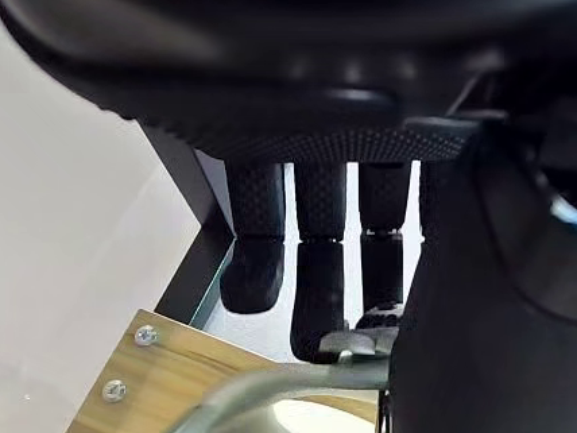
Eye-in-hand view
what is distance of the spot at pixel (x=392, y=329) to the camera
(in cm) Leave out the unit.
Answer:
9.9
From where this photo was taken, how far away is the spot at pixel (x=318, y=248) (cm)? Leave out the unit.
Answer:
13.7
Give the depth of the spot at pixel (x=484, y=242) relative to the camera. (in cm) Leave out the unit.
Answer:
4.2
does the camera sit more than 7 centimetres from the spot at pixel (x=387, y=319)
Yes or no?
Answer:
yes
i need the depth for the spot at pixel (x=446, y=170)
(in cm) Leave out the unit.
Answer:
8.9
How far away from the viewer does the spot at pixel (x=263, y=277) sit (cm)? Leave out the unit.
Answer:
12.6
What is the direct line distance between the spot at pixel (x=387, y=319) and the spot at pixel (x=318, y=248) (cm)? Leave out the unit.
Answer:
3.7
